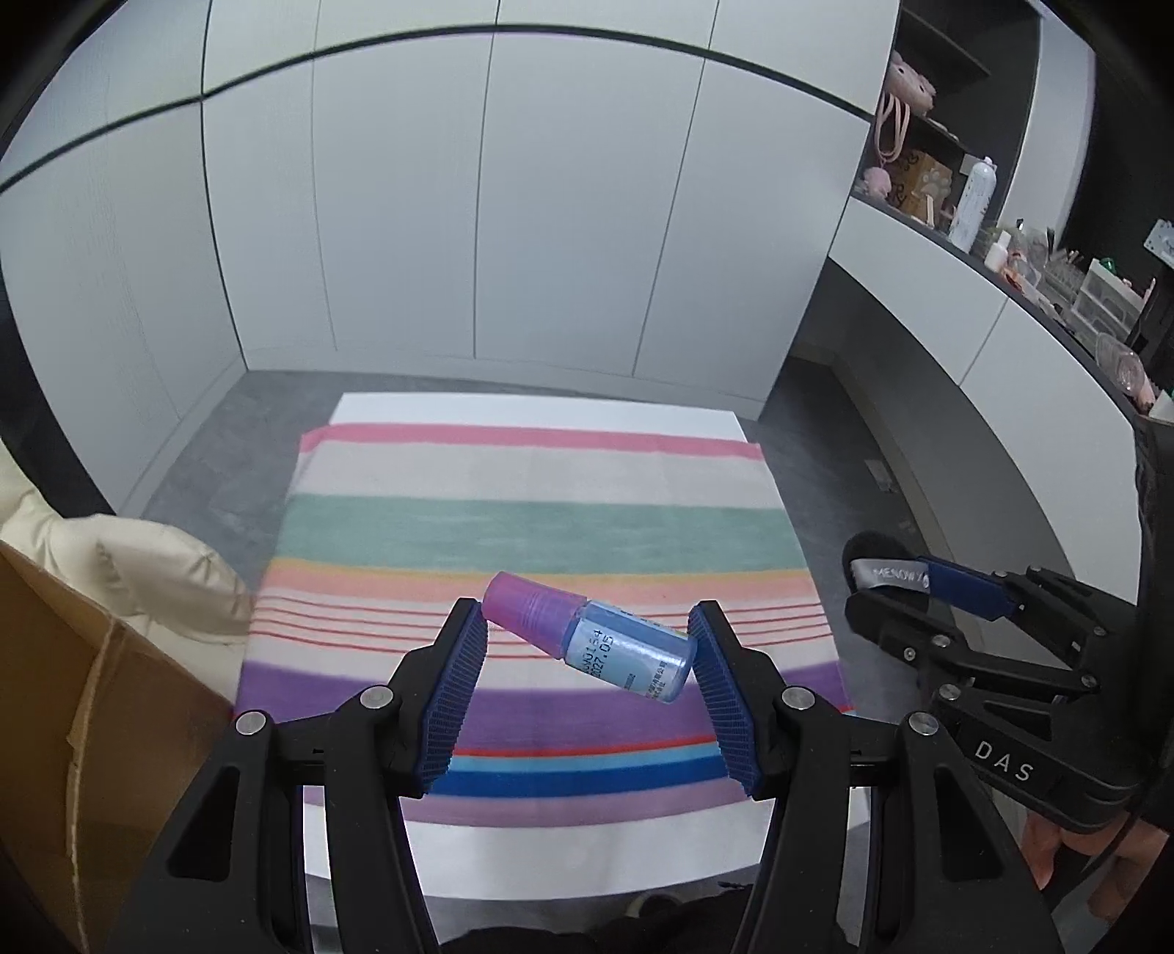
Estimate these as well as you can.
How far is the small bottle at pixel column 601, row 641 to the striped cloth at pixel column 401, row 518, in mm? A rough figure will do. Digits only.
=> 364
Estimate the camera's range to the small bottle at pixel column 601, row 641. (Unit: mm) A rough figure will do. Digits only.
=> 104
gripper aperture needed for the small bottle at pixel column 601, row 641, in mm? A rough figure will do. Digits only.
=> 18
